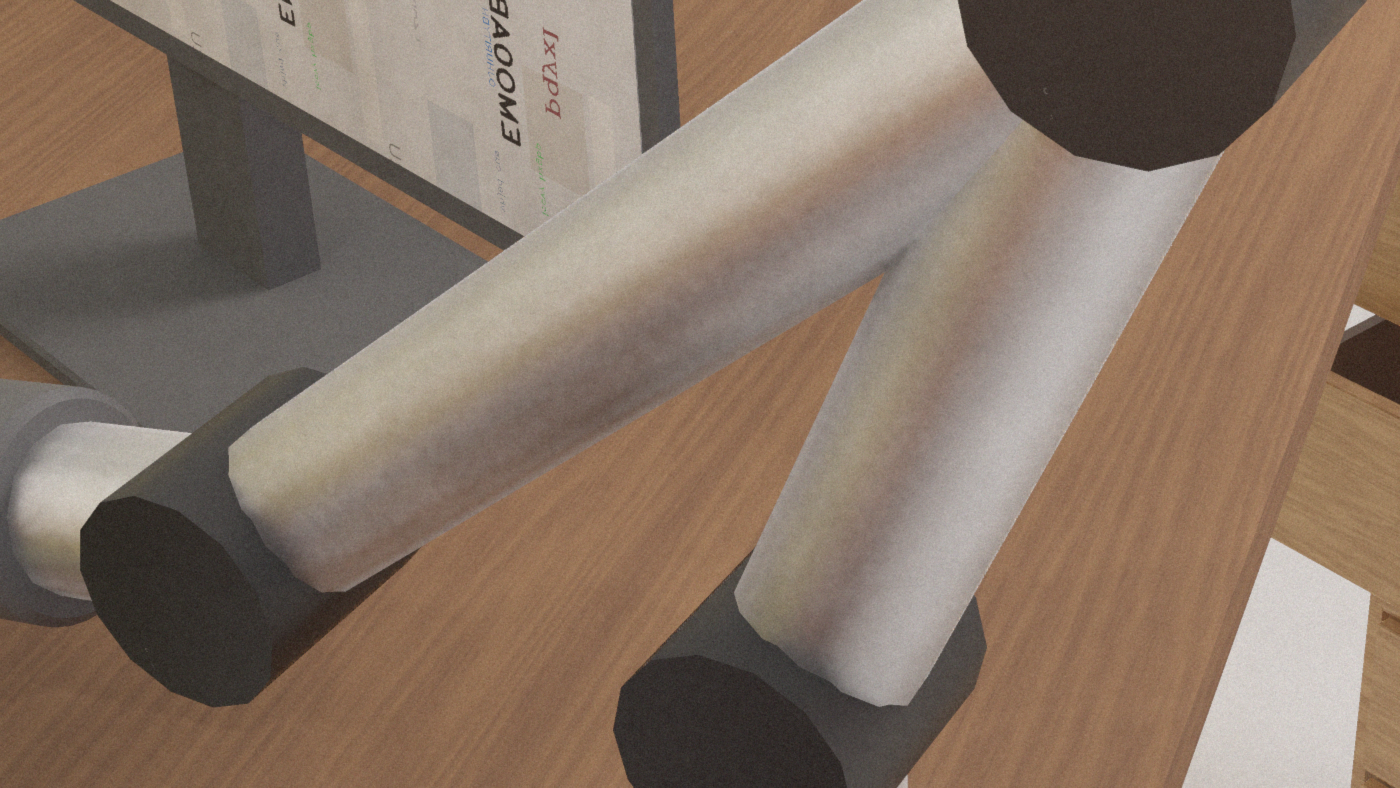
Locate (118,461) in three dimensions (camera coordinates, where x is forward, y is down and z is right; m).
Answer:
(0.699, 0.018, -0.153)

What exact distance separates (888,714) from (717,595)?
0.05 m

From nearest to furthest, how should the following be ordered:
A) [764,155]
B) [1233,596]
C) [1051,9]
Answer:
[1051,9] < [764,155] < [1233,596]

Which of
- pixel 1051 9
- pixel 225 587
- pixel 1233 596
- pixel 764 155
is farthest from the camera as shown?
pixel 1233 596

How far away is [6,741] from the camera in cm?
84.3

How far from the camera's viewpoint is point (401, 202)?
114.5 centimetres

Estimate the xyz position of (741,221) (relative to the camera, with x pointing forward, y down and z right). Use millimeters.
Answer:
(532, -35, 8)

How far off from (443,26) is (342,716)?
8.84 inches

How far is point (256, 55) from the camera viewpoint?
97.1 centimetres

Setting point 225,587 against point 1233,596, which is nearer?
point 225,587

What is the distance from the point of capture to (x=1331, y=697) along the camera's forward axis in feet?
7.03

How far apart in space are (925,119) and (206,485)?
0.796ft

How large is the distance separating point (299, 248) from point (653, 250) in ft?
1.77

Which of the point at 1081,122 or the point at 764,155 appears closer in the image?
the point at 1081,122

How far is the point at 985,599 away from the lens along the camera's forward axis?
88.1 cm

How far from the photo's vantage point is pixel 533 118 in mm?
835

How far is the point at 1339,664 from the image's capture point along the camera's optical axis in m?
2.18

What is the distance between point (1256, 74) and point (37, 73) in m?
0.94

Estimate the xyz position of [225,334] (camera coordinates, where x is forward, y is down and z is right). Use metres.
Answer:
(1.036, -0.023, -0.186)

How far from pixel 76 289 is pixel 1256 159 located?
500mm

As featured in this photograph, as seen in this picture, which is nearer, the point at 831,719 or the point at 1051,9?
the point at 1051,9

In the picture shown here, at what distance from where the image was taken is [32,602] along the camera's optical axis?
723mm

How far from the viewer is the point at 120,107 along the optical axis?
1.24m
